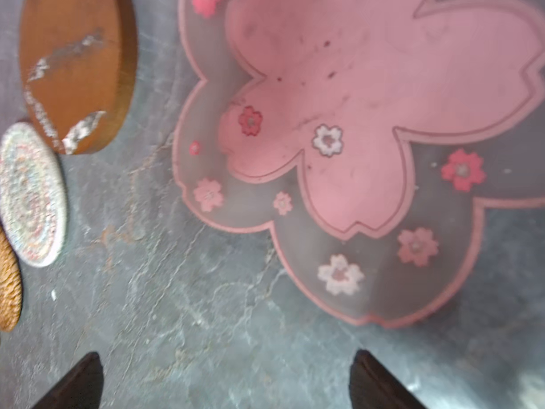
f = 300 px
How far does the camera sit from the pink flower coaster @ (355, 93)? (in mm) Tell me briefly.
The camera sees the pink flower coaster @ (355, 93) at a depth of 106 mm.
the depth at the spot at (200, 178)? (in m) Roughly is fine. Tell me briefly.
Seen from the camera, the spot at (200, 178) lies at a depth of 0.14 m.
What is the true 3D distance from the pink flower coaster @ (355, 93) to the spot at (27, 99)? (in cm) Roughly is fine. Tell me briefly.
The 3D distance between the pink flower coaster @ (355, 93) and the spot at (27, 99) comes to 21 cm.
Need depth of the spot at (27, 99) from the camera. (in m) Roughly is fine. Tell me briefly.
The spot at (27, 99) lies at roughly 0.18 m from the camera.
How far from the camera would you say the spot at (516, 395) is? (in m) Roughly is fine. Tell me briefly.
The spot at (516, 395) appears at a camera distance of 0.10 m.
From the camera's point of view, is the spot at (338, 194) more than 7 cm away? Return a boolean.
true
